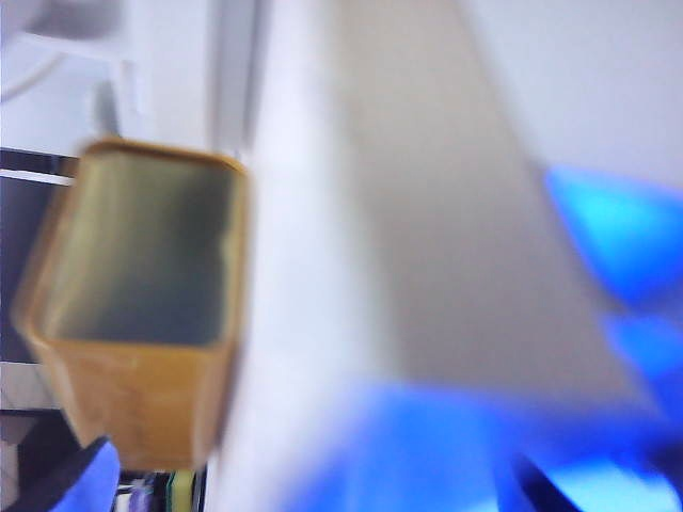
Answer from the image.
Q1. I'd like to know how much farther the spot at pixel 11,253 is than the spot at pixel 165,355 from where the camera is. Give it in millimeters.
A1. 541 mm

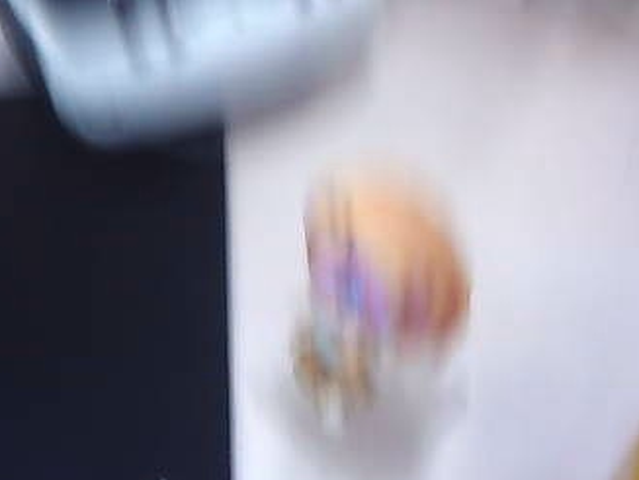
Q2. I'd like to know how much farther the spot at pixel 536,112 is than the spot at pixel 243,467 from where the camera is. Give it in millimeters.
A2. 127 mm

